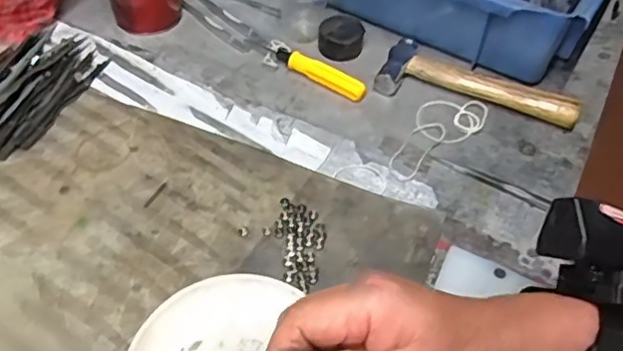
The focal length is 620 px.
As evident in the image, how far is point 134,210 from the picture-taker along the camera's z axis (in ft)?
1.401

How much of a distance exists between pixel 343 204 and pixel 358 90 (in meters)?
0.111

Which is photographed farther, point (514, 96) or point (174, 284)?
point (514, 96)

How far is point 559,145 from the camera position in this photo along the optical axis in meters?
0.480

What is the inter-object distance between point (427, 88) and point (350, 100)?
6.6cm

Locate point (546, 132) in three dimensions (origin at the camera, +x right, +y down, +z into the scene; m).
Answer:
(0.185, -0.034, 0.488)

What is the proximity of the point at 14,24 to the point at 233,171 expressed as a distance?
0.236 metres

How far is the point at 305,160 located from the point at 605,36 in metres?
0.317

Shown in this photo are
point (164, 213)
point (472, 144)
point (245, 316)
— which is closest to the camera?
point (245, 316)

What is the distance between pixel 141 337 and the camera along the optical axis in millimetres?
348

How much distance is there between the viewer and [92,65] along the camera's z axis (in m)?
0.511

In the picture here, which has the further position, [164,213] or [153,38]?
[153,38]

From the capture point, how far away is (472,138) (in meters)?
0.479

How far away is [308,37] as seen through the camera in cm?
55.1

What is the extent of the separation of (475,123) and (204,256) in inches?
9.17

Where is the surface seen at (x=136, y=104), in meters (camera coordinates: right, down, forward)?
(-0.138, -0.056, 0.491)

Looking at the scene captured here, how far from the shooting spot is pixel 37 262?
396 mm

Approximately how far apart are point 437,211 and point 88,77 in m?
0.296

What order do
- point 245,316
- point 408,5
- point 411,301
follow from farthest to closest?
point 408,5, point 245,316, point 411,301

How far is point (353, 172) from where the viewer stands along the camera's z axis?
1.493ft

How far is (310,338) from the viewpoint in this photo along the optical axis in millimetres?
264

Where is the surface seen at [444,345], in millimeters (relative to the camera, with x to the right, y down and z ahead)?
(56, 72, 263)
